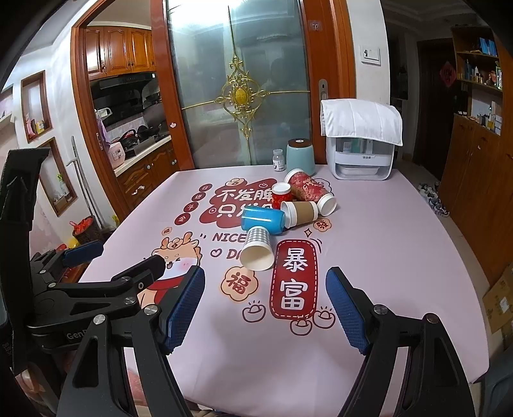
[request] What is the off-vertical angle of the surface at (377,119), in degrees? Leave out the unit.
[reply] 35
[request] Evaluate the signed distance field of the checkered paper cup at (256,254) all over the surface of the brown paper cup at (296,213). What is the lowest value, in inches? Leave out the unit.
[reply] 2.8
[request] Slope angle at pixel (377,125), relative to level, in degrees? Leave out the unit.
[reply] 65
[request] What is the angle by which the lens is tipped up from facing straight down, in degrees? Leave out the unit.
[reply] 55
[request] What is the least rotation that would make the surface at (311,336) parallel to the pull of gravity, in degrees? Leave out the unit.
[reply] 90
